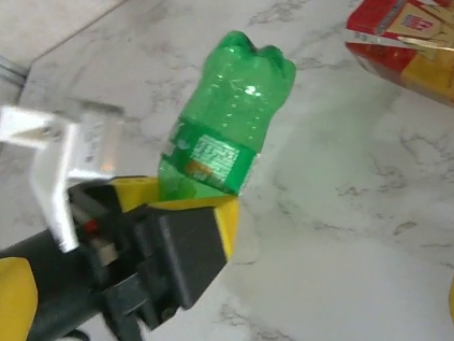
(1) Suppose the wrist-camera picture is spun 180 degrees. Of the green bottle at (224, 122) or the red-labelled bottle at (439, 46), which ends up closer to the image's bottom?
Solution: The red-labelled bottle
(2) If the wrist camera were aimed at the red-labelled bottle at (439, 46), which way should it pan to aim at the green bottle at (224, 122), right or left?
Solution: Left
(3) Which would a vertical shutter slit moving right-to-left across the frame expose first, the green bottle at (224, 122) or the red-labelled bottle at (439, 46)?
Solution: The red-labelled bottle
